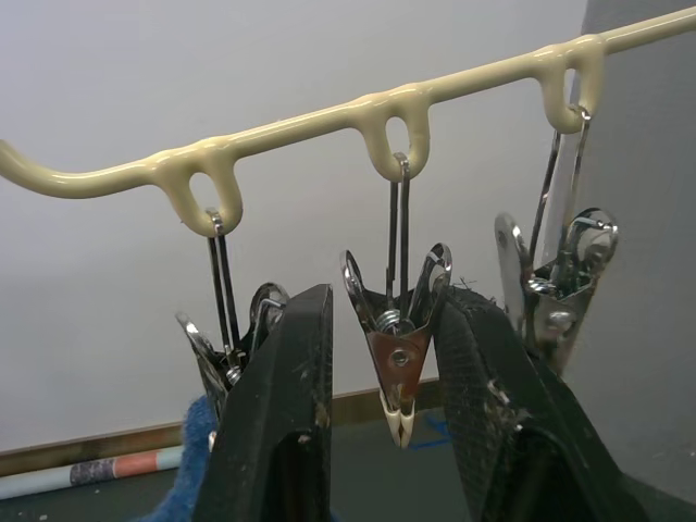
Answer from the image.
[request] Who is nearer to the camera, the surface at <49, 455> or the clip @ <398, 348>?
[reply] the clip @ <398, 348>
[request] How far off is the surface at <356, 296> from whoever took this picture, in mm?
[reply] 108 mm
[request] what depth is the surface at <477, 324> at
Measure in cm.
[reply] 7.7 cm
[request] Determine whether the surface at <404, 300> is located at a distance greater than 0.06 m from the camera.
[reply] yes
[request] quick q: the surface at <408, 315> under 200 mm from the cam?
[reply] yes
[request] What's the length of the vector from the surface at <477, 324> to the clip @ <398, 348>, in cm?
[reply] 2.7 cm
